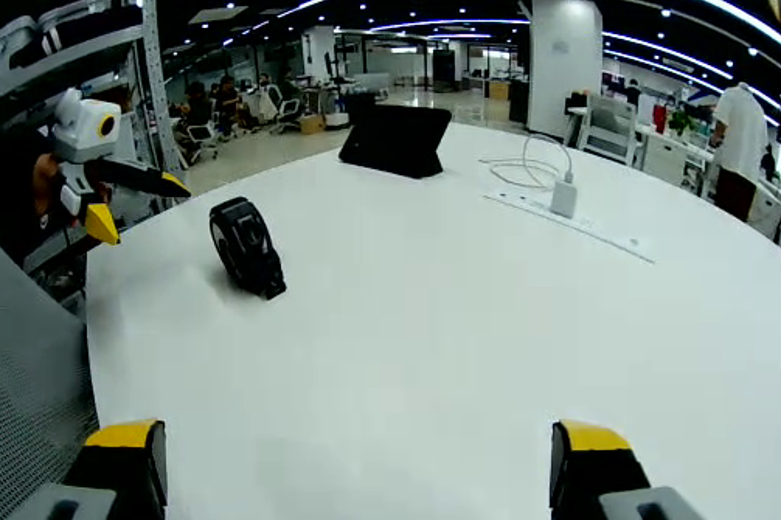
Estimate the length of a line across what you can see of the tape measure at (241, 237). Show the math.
Actual span: about 10.6 cm
Edge pixels: (226, 200), (265, 297)
Span in the image = sqrt((265 - 226)^2 + (297 - 200)^2) = 105 px
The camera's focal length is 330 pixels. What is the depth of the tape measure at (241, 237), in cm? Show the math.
Depth = focal length * actual span / span in the image = 330 * 10.6 / 105 = 33.3 cm
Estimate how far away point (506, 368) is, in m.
0.223
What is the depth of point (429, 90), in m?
5.241
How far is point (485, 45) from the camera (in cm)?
479.1
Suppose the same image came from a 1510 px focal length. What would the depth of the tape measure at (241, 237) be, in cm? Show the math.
Depth = focal length * actual span / span in the image = 1510 * 10.6 / 105 = 152.4 cm
